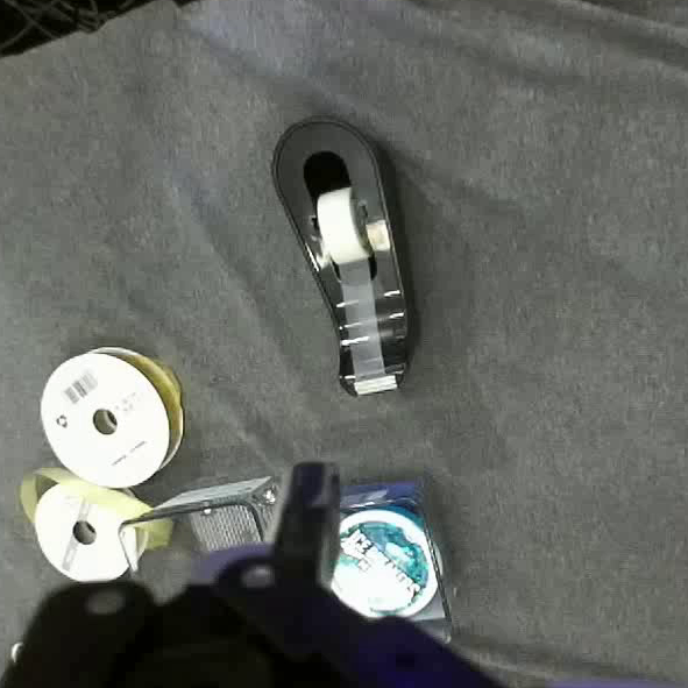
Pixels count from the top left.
Tell me how wide the black tape dispenser at (355,263) is. Use inches.
About 2.2 in across.
Check the length of the black tape dispenser at (355,263). Use inches.
Looks like 6.7 in.
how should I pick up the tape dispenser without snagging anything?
Grip it across the sides of its body, keeping clear of the cutting edge and the exposed tape.
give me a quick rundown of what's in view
A tape dispenser lies on a wrinkled grey cloth near the middle of the view. At the lower left are two white ribbon spools with yellowish ribbon, next to a metal item with a ridged or perforated face. A clear package with a round white and teal label sits at the bottom, partly hidden by the dark gripper.
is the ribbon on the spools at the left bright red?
No, the ribbon on those spools is yellowish.
